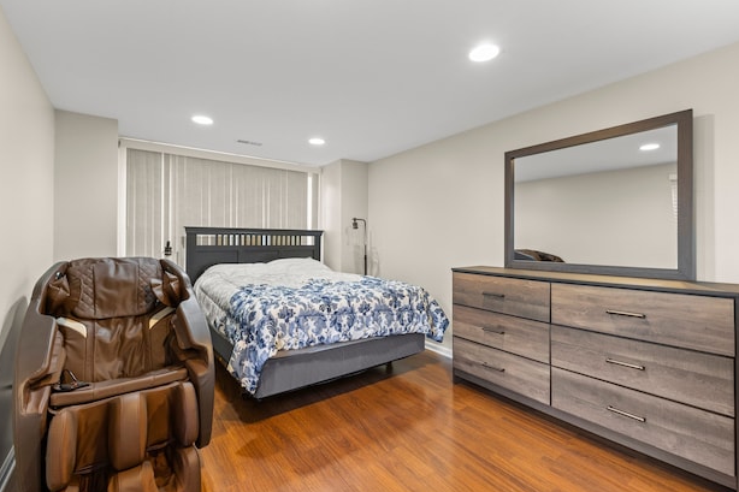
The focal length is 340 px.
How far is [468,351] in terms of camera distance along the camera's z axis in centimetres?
282

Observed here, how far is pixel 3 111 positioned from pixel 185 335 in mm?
1427

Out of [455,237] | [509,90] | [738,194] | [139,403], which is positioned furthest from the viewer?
[455,237]

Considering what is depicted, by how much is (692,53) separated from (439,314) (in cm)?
250

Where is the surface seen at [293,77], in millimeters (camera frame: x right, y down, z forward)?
(-529, -1168, 2369)

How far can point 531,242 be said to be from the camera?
2897 mm

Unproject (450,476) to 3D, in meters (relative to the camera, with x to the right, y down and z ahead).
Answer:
(0.42, 1.19, 1.79)

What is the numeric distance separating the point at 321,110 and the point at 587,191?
2204 mm

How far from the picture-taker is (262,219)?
184 inches

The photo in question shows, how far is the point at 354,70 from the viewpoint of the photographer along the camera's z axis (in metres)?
2.26

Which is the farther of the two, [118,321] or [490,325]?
[490,325]

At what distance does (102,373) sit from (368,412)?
1.65 m

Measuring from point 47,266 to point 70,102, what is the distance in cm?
134

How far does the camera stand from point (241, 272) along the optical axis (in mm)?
3825

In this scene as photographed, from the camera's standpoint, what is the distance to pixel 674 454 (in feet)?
5.80

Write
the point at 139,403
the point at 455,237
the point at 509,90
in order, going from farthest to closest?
1. the point at 455,237
2. the point at 509,90
3. the point at 139,403

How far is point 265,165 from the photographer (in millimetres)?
4664

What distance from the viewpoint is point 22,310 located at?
202 cm

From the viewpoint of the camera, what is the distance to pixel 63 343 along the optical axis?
1.81m

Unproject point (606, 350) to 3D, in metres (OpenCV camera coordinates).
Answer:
(1.38, 0.61, 2.02)

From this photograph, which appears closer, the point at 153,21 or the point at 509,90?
the point at 153,21

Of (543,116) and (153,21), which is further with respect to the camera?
(543,116)

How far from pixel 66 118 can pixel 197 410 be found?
2.96 metres
